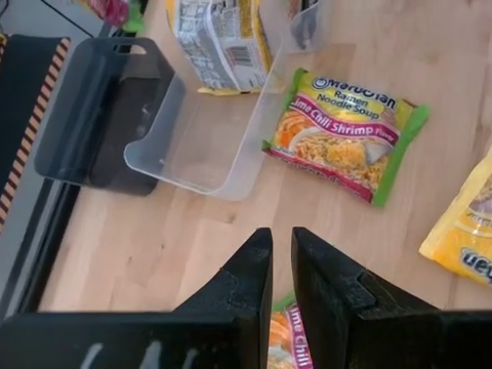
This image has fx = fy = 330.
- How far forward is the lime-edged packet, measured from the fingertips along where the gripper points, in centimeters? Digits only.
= 24.5
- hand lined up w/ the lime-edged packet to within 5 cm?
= no
